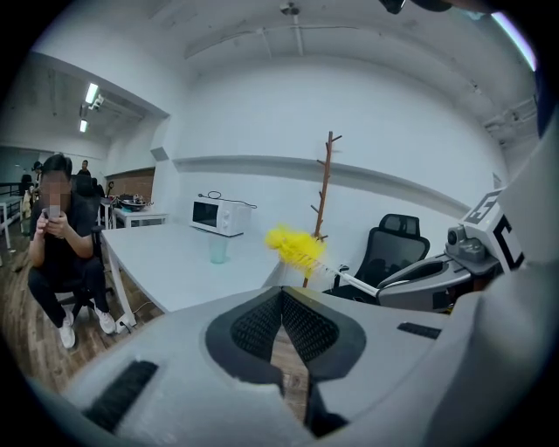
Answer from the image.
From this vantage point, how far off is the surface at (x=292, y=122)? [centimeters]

The depth is 106.8 cm.

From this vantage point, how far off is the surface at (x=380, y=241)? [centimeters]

The depth is 96.3 cm.

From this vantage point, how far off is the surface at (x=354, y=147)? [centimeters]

The depth is 97.2 cm.

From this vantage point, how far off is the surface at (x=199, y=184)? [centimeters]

The depth is 153.8 cm.

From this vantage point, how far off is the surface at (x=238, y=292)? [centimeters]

The depth is 35.5 cm.

